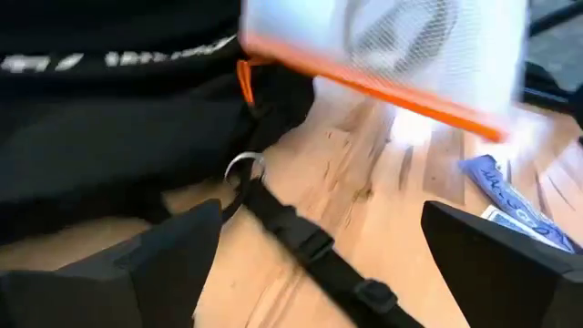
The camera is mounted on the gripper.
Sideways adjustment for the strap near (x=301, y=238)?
left 5 millimetres
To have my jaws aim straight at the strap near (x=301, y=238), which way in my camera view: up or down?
down
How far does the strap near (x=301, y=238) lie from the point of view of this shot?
224 millimetres
